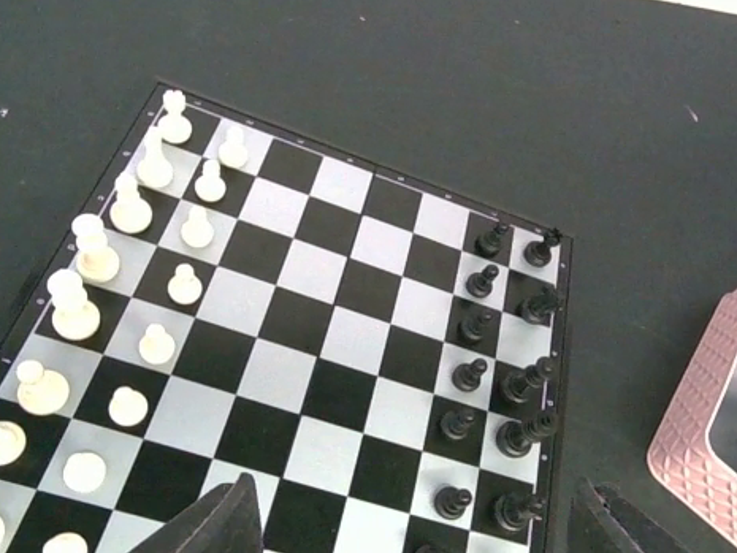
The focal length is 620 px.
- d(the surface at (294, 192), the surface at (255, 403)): 12.7 cm
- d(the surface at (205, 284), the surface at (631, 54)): 43.8 cm
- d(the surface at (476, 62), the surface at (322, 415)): 31.3 cm
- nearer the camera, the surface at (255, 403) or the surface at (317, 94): the surface at (255, 403)
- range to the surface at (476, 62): 48.3 cm
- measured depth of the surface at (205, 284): 32.3 cm
